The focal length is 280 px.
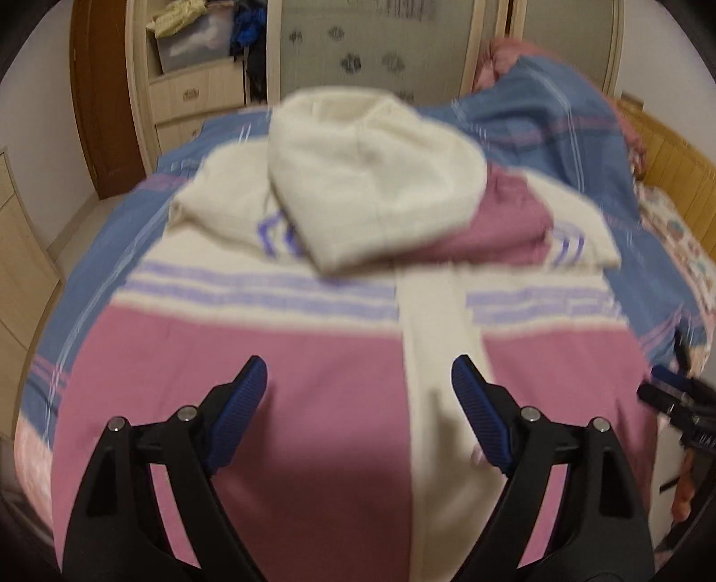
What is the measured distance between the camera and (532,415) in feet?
0.225

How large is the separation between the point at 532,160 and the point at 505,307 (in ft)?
2.152

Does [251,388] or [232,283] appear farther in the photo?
[232,283]

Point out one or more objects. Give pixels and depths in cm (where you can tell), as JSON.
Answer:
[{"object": "padded jacket", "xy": [277, 358], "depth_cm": 15.5}, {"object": "wooden headboard", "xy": [671, 166]}]

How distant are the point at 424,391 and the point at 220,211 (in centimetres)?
23.3

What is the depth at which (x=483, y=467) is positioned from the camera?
11.5 cm

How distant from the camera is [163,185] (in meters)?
0.332

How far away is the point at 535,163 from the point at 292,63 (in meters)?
0.902

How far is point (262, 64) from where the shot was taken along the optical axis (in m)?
0.747

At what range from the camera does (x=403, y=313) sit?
7.55 inches

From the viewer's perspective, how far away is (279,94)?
84.0 centimetres

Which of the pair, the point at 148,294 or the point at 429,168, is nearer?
the point at 148,294

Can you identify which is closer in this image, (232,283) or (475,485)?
(475,485)

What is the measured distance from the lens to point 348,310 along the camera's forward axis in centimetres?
18.8

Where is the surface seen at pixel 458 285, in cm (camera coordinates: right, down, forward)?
(8.2, 0.0, 21.8)

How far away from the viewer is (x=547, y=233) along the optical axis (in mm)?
248

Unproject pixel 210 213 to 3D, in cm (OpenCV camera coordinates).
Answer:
(-14.2, -6.9, 23.0)

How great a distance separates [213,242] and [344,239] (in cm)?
12.1
